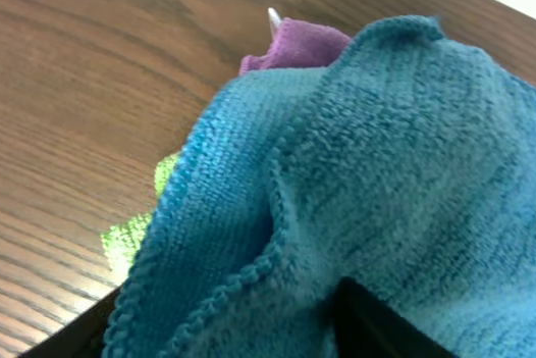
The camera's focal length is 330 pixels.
Should the jaws be shifted right to match up with the green cloth seen at column 122, row 237? no
Would the hand remain short of the green cloth seen at column 122, row 237 following a 2.6 cm forward move along its axis? yes
